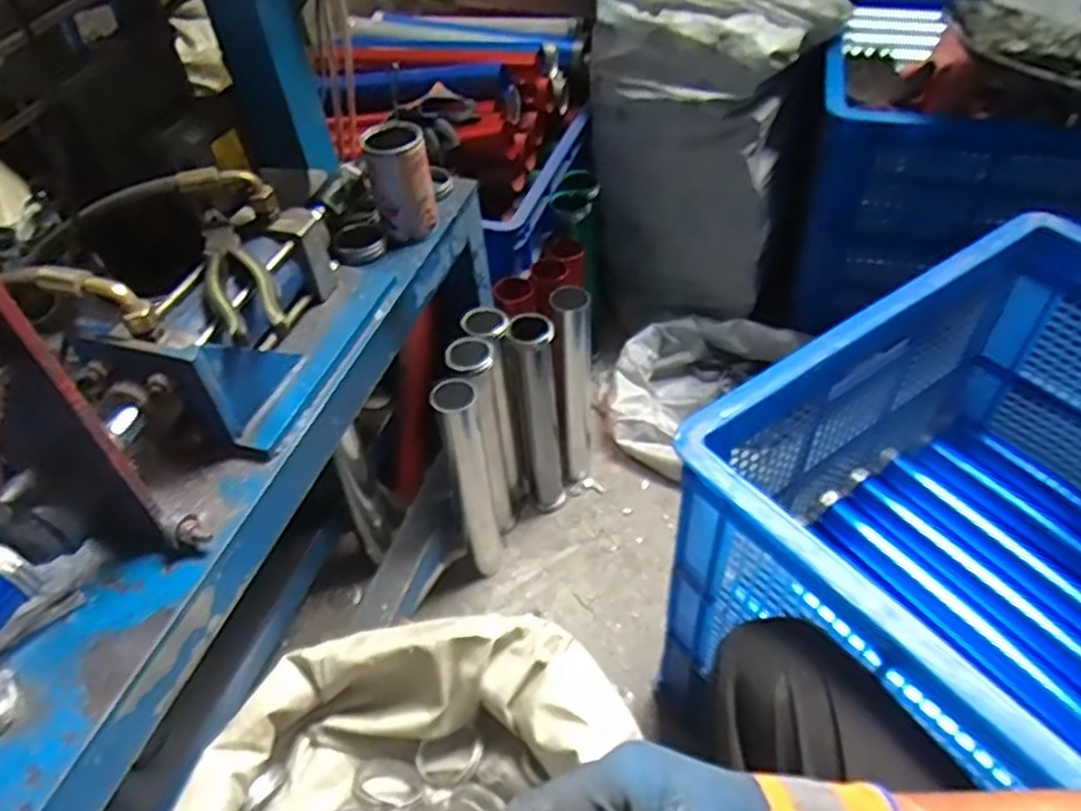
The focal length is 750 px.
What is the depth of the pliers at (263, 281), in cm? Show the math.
Edge pixels: (208, 213), (247, 336)
Physical size across the view ~ 11.2 cm
Size in pixels = sqrt((247 - 208)**2 + (336 - 213)**2) = 129 px
Distance = focal length * physical size / size in pixels = 750 * 11.2 / 129 = 65.1 cm
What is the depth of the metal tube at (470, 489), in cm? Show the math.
Edge pixels: (447, 379), (497, 570)
Physical size across the view ~ 27.1 cm
Size in pixels = sqrt((497 - 447)**2 + (570 - 379)**2) = 197 px
Distance = focal length * physical size / size in pixels = 750 * 27.1 / 197 = 103.2 cm
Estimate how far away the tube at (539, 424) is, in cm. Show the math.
Edge pixels: (529, 313), (543, 512)
Physical size across the view ~ 29.2 cm
Size in pixels = sqrt((543 - 529)**2 + (512 - 313)**2) = 199 px
Distance = focal length * physical size / size in pixels = 750 * 29.2 / 199 = 110.1 cm
